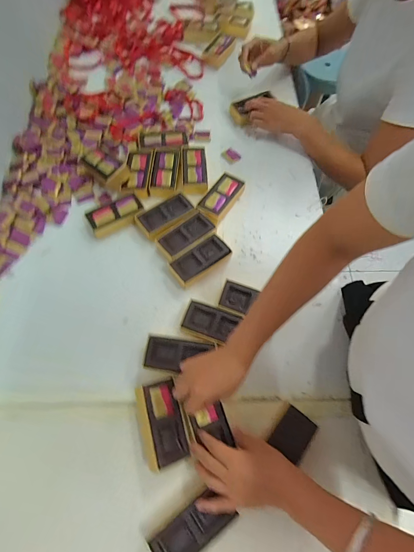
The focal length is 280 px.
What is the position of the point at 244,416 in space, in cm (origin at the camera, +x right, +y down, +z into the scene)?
(5.9, 22.3, 44.2)

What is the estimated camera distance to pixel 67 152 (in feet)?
2.10

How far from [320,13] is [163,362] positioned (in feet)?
6.19

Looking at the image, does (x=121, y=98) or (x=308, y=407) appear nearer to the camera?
(x=308, y=407)

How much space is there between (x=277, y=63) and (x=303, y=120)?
220 mm

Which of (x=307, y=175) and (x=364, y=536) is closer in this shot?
(x=364, y=536)

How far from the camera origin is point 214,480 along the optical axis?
35.5 cm

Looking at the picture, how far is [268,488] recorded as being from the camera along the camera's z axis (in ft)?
1.08

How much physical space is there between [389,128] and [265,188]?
26.9 centimetres

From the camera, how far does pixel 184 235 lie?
0.54 metres

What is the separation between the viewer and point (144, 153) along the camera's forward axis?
24.62 inches

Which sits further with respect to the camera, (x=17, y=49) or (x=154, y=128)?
(x=17, y=49)

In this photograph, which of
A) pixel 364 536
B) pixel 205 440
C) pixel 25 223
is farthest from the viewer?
pixel 25 223

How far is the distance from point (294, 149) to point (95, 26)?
801 millimetres

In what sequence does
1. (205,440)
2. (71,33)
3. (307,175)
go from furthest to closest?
(71,33) → (307,175) → (205,440)

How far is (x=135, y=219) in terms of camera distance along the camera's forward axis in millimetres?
552

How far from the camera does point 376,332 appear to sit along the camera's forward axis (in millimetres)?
319

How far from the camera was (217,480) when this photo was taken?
35.3cm

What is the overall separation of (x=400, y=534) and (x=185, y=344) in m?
0.32

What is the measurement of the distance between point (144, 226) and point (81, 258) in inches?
5.36

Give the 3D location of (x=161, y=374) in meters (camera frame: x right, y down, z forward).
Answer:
(-0.073, 0.157, 0.442)

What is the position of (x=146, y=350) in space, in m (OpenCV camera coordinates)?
(-0.099, 0.121, 0.453)

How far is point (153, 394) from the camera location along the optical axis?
1.352 ft
